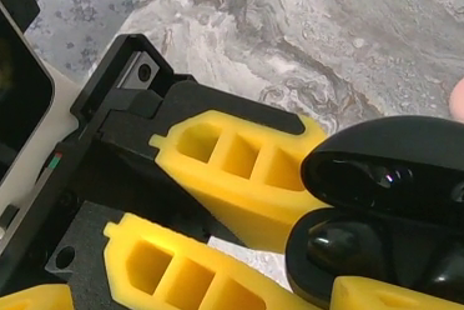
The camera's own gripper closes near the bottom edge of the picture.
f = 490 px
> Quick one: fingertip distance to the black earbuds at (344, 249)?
3.0 centimetres
